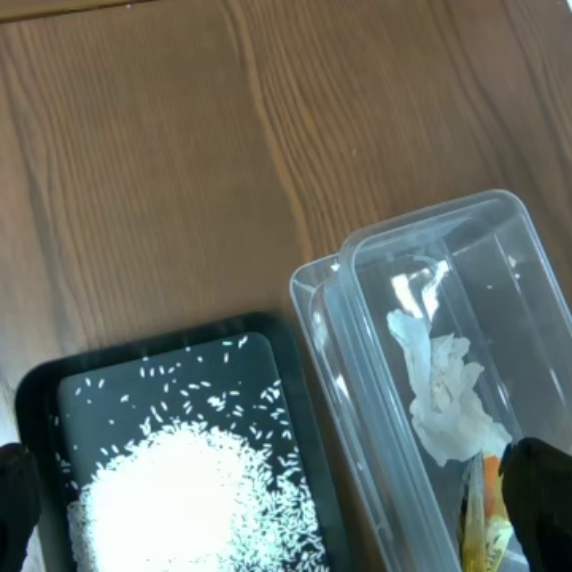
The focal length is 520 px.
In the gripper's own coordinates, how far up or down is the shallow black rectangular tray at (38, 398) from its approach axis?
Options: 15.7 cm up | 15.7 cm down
15.7 cm down

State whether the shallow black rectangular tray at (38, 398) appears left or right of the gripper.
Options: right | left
left

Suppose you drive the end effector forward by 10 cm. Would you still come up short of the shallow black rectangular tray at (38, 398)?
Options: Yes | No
Yes

